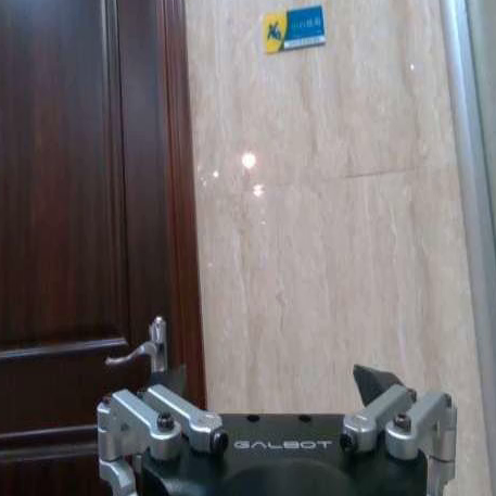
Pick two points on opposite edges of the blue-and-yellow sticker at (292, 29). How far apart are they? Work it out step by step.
Physical size ≈ 12.1 cm
Edge pixels: (264, 34), (323, 24)
Size in pixels = √((323 − 264)² + (34 − 24)²) = 60 px
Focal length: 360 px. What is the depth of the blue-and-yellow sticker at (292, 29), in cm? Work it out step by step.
Distance = focal length × physical size ÷ size in pixels = 360 × 12.1 ÷ 60 = 72.6 cm
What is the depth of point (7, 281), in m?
0.836
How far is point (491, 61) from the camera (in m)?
0.616
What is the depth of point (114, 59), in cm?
84.9
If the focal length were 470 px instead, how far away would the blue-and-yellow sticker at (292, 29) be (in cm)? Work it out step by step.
Distance = focal length × physical size ÷ size in pixels = 470 × 12.1 ÷ 60 = 94.8 cm
